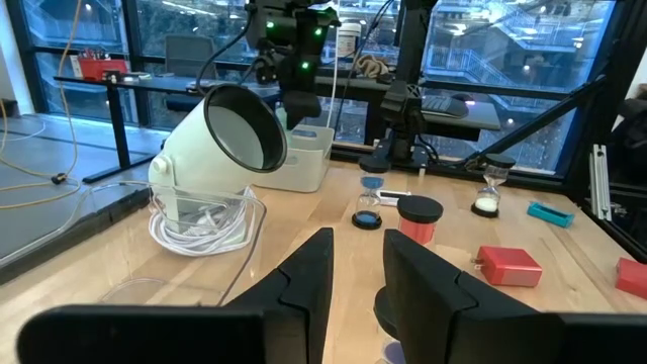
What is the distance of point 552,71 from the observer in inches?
103.18

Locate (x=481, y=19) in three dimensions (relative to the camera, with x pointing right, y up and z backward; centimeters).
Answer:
(121.7, 129.8, -254.3)

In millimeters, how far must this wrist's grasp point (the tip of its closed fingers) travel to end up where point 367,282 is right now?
280

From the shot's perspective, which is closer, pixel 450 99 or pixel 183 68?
pixel 450 99

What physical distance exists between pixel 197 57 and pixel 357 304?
3.64 meters

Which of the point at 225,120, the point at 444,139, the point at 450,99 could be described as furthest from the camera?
the point at 450,99

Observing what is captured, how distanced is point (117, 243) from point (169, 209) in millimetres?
84

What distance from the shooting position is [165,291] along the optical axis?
331 mm

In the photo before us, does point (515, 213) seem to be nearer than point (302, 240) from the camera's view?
No

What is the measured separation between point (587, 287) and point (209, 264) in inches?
17.79

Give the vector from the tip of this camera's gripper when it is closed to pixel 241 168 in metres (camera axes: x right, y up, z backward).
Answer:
(-0.097, 0.036, -0.223)

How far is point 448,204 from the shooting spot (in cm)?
59.1

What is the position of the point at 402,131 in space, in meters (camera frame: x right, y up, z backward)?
(0.169, 0.118, -0.725)

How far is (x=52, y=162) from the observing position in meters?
2.98

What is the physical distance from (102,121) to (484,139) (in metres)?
4.12

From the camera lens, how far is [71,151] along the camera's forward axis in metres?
3.30

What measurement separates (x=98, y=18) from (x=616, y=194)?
14.849ft

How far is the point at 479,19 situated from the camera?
2544 mm

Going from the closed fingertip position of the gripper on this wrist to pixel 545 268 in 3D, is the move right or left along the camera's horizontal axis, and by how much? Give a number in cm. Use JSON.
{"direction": "right", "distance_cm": 27.6}

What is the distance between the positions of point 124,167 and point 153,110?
95.8 centimetres

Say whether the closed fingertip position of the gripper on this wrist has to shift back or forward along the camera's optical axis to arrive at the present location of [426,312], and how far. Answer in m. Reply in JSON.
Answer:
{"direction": "back", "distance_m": 0.040}

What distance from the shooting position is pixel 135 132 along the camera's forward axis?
3672 mm

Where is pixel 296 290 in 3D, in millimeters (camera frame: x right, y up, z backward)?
(-6, -21, -64)

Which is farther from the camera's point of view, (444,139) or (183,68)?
(183,68)

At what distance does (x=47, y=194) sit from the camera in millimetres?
2385

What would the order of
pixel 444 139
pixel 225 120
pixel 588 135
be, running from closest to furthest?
pixel 225 120
pixel 588 135
pixel 444 139

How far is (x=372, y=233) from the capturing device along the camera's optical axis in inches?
18.75
